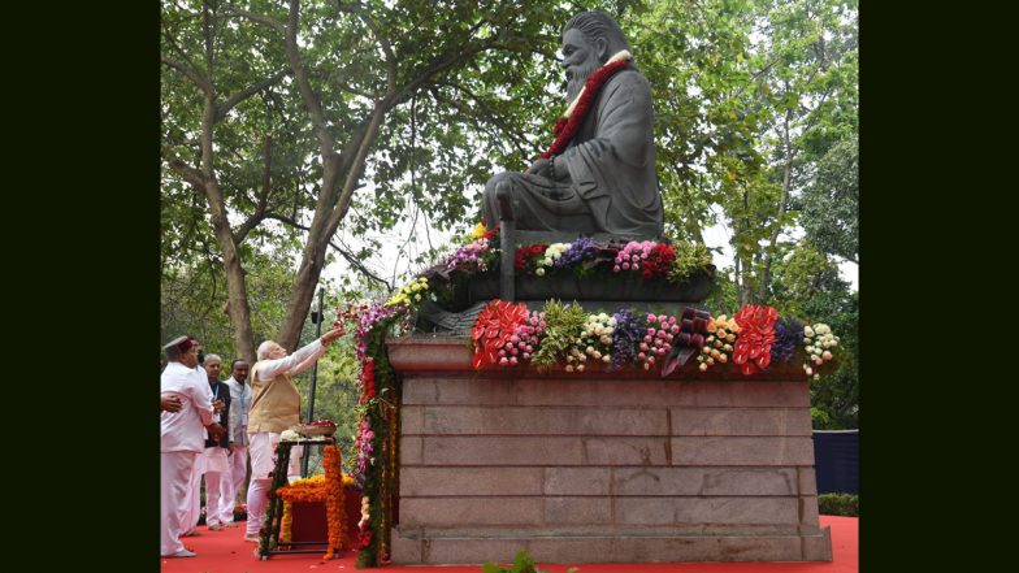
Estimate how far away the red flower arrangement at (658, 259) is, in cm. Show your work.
Edge pixels: (658, 242), (658, 277)
Real size ≈ 27.3 cm
Apparent size = 277 - 242 = 35 px
Focal length ≈ 930 px
Distance = focal length × real size / apparent size = 930 × 27.3 / 35 = 725.4 cm
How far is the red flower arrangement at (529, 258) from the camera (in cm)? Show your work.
Edge pixels: (514, 257), (544, 257)
Real size ≈ 23.3 cm
Apparent size = 544 - 514 = 30 px
Distance = focal length × real size / apparent size = 930 × 23.3 / 30 = 722.3 cm
